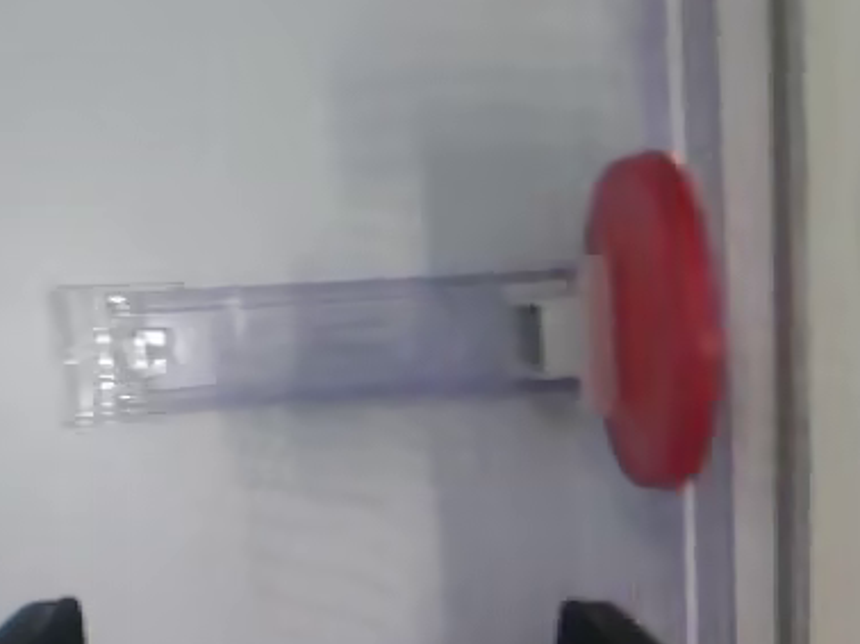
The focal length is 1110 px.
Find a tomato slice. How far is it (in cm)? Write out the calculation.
Position in the image: (654, 347)
Opposite edges: (652, 151), (652, 488)
Span in the image = 488 - 151 = 337 px
Physical span ≈ 7.9 cm
Depth = focal length * physical span / span in the image = 1110 * 7.9 / 337 = 26.0 cm
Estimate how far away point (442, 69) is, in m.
0.308
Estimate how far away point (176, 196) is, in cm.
31.1
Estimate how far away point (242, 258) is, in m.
0.313
